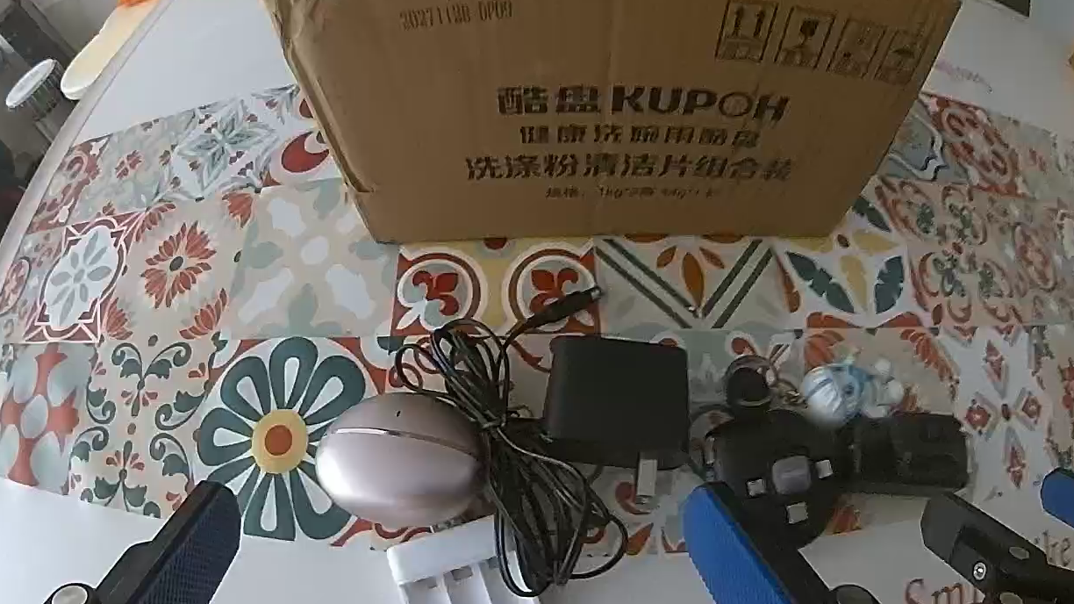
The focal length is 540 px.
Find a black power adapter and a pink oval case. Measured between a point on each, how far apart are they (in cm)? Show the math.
Black power adapter: at (618, 404), depth ≈ 18.0 cm
Pink oval case: at (398, 461), depth ≈ 18.0 cm
Offset across the image ≈ 7.8 cm
Depth offset = 18.0 − 18.0 = 0.0 cm
Distance = √(offset across the image² + depth offset²) = √(7.8² + 0.0²) = 7.8 cm
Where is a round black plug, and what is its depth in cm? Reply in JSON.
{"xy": [776, 474], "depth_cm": 16.0}
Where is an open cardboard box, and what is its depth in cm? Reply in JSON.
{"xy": [609, 88], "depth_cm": 16.2}
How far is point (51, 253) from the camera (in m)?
0.309
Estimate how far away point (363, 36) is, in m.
0.151
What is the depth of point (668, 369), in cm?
18.4
